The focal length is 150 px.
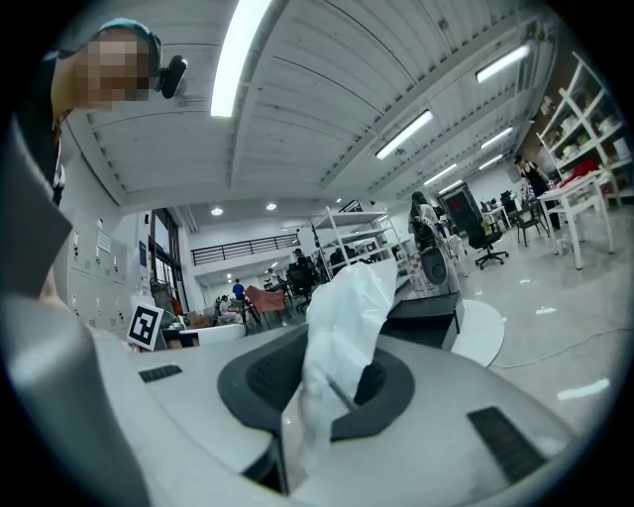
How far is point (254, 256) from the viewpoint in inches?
315.95

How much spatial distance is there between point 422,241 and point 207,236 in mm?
9005

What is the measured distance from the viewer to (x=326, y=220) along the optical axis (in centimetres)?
288.9

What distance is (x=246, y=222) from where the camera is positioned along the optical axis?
8.20 meters

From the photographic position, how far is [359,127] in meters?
2.06

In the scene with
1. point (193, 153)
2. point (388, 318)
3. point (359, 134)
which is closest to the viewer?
point (388, 318)

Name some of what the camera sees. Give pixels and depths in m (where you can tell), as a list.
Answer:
- table (482, 335)
- box (425, 315): 0.405 m

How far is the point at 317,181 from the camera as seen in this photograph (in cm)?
340.5

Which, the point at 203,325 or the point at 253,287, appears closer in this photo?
the point at 253,287

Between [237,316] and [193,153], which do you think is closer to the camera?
[193,153]

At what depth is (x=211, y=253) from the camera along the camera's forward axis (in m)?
7.00

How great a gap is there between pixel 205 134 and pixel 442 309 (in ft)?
8.78

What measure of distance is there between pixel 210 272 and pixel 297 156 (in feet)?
24.57

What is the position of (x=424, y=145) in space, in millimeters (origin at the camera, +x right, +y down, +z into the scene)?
(2746, -2660, 2812)

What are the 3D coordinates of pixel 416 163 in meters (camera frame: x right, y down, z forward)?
(2.767, -2.372, 3.311)

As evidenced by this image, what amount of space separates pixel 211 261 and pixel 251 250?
2235mm

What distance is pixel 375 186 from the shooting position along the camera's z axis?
4462 millimetres

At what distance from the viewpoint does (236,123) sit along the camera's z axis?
4.478 feet
